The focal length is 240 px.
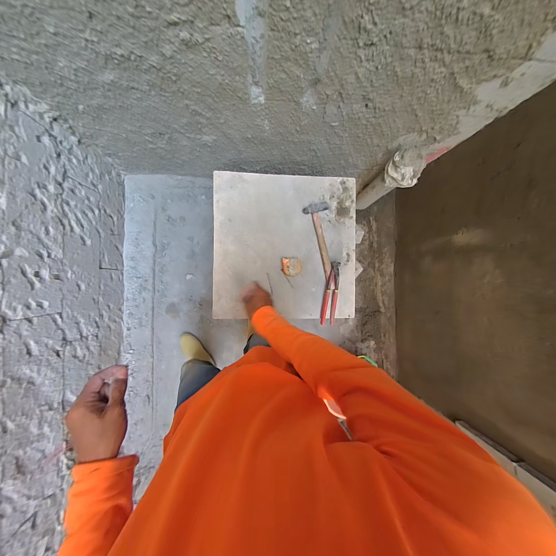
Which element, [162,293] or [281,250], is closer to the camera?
[281,250]

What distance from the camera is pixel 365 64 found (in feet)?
1.915

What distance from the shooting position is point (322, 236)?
0.835 meters

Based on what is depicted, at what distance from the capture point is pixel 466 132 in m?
0.868

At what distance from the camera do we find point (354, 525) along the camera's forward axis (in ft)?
0.510

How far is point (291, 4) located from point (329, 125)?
39.2cm

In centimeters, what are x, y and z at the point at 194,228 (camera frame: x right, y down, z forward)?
(-46.6, -27.5, 132.8)

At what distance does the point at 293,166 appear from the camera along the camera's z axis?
1120 mm

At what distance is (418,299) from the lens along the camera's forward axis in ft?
3.958

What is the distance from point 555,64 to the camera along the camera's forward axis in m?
0.594

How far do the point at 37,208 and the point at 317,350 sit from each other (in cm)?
92.8

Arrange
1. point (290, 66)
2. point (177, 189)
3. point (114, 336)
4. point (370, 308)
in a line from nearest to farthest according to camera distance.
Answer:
point (290, 66)
point (114, 336)
point (177, 189)
point (370, 308)

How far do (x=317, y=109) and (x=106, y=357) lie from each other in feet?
4.264

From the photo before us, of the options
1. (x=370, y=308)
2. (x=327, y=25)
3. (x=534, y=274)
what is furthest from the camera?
(x=370, y=308)

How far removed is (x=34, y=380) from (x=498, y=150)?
164.0cm

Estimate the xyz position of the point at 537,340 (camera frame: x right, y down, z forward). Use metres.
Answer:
(0.745, 0.180, 0.687)

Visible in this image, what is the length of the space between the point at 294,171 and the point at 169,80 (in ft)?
2.072

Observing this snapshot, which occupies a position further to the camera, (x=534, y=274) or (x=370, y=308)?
(x=370, y=308)

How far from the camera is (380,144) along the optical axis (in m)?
0.933

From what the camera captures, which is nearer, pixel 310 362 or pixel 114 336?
pixel 310 362

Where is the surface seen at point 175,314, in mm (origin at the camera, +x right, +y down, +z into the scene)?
(-556, 196, 1297)

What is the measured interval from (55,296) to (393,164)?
1.303m

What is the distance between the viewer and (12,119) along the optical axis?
660 millimetres
